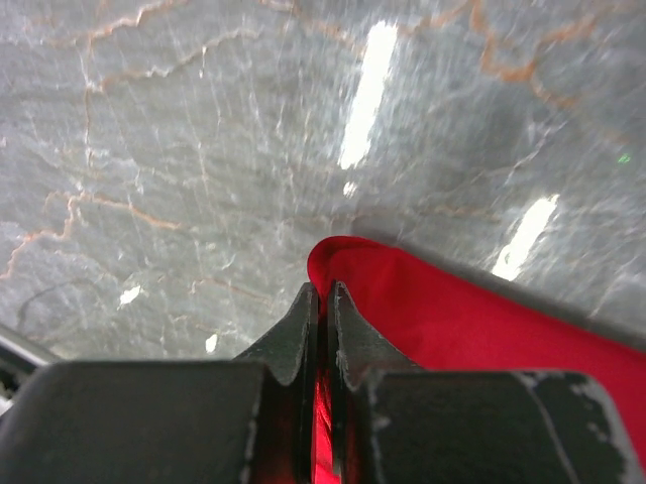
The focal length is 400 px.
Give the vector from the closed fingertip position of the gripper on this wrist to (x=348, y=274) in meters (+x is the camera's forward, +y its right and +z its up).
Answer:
(0.015, 0.010, 0.006)

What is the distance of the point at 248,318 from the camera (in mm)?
220

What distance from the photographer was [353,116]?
148mm

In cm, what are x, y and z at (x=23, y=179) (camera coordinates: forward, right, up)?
(24.0, -18.7, 3.9)

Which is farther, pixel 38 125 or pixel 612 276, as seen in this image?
pixel 38 125

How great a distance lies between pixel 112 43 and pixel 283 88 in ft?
0.28

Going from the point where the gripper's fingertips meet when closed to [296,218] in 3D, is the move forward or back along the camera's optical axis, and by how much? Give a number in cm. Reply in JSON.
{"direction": "forward", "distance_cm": 2.9}

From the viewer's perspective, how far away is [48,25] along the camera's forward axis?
0.18 metres

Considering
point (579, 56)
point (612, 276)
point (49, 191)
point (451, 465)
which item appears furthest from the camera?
point (49, 191)

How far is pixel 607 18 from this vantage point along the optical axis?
109 millimetres

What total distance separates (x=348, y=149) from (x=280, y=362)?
99 mm

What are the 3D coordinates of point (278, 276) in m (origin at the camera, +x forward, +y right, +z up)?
(0.198, -0.025, -0.017)

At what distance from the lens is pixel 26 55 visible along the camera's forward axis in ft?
0.64

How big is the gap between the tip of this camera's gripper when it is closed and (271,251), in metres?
0.05

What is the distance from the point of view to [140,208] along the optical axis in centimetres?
21.3

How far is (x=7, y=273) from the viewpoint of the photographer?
0.30 m

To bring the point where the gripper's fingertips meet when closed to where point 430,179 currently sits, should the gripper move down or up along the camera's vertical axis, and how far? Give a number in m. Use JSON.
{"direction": "up", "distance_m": 0.042}

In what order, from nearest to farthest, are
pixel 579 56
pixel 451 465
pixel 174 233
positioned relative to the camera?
pixel 451 465, pixel 579 56, pixel 174 233

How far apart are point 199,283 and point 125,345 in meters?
0.11

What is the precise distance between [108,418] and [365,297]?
0.14 metres

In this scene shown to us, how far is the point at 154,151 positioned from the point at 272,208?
66 millimetres

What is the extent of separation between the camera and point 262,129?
16.4 centimetres

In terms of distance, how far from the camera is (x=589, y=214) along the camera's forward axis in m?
0.13

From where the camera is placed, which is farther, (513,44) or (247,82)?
(247,82)

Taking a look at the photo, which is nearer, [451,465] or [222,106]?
[451,465]

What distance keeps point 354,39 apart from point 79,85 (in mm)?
141

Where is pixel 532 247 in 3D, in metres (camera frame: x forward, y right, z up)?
(0.145, 0.075, -0.001)
